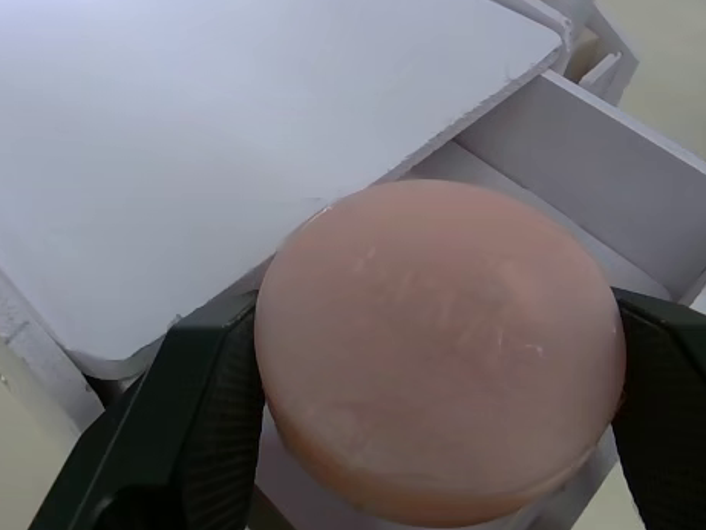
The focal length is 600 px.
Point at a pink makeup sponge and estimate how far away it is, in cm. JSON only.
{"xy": [438, 339], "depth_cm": 8.5}
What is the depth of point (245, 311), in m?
0.093
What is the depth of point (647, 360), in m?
0.088
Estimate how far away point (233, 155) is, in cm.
12.3
